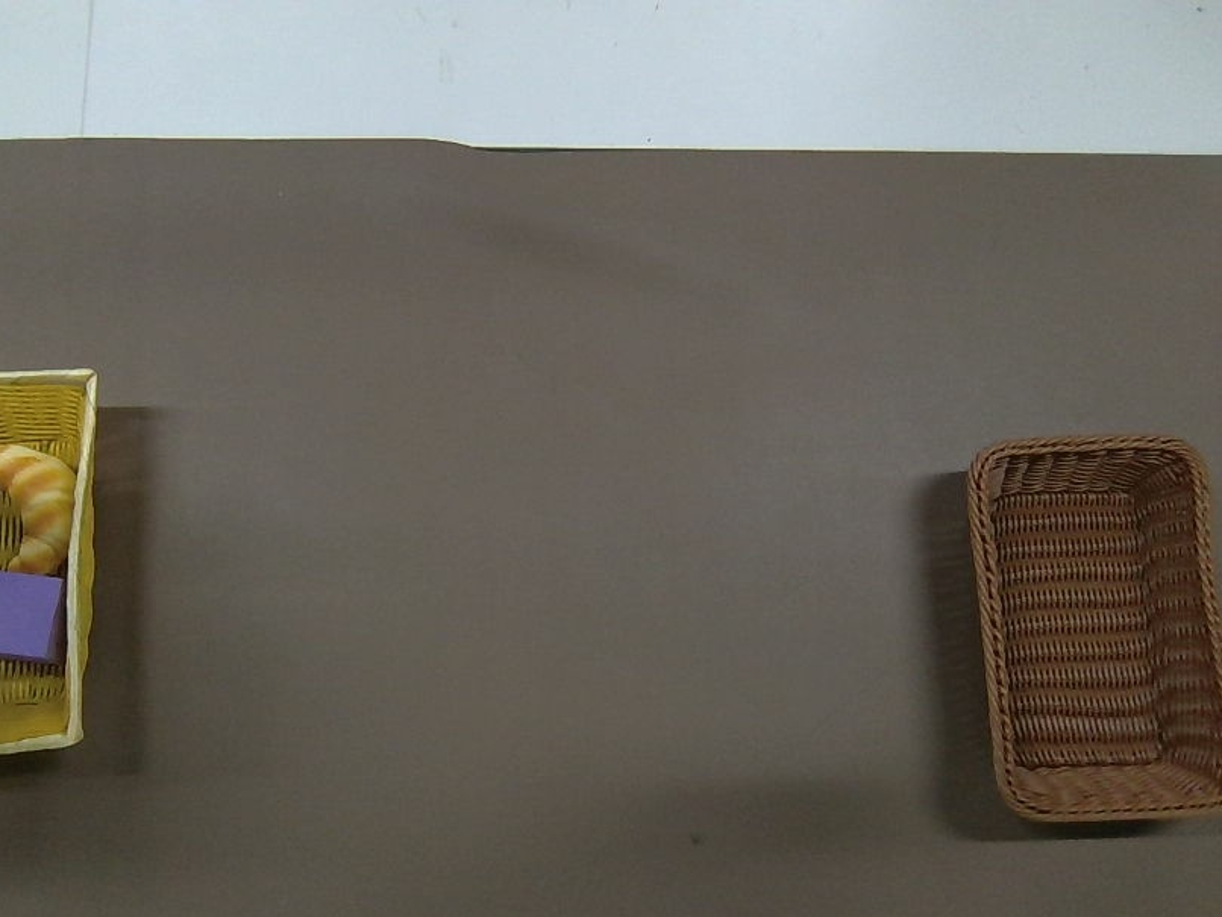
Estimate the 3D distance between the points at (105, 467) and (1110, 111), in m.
0.950
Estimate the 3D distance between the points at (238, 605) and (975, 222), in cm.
72.8
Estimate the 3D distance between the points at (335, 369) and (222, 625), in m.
0.239
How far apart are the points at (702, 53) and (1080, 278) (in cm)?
39.4
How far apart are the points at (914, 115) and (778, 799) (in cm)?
62.5
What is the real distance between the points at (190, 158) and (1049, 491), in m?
0.800
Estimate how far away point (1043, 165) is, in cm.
93.3
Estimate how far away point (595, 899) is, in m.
0.846
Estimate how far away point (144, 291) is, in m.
0.907
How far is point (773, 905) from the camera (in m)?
0.848
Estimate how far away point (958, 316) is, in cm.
91.3
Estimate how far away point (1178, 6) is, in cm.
96.8
